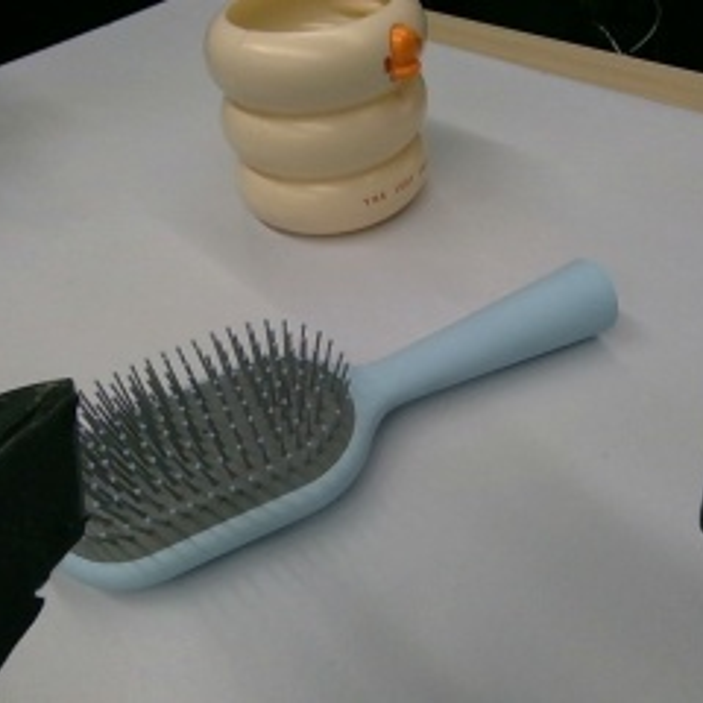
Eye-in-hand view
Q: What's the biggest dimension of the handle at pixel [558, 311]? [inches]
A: around 3.9 in
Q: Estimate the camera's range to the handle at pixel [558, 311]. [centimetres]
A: Roughly 23.9 cm.
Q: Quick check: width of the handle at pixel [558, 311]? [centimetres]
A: About 2.2 cm across.
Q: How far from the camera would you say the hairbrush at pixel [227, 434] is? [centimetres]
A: 21.3 cm.
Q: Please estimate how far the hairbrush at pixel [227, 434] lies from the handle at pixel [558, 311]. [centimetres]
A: About 13.0 cm, straight-line.
